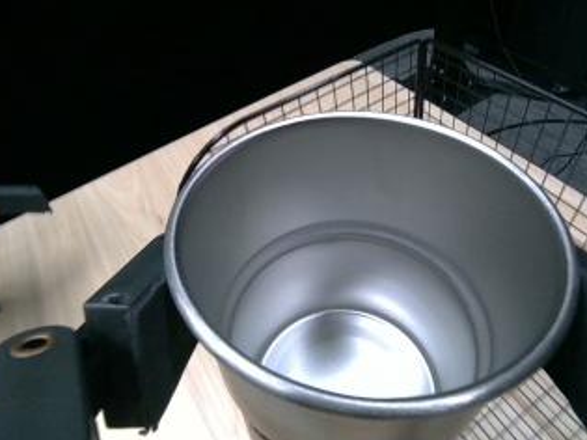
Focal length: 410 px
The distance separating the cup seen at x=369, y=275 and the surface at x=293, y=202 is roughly 3.8 centimeters.
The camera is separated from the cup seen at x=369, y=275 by 12.3 centimeters.
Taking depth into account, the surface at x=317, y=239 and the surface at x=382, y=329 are 3.7 centimeters apart.
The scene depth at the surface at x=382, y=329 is 12.6 centimeters.
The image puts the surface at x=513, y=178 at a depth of 8.2 centimeters.
